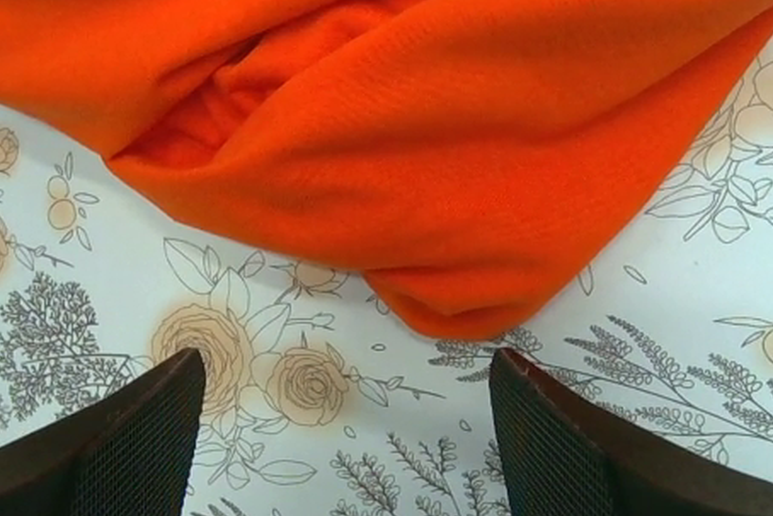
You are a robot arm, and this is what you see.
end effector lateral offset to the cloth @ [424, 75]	Right: 19mm
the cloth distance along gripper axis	58mm
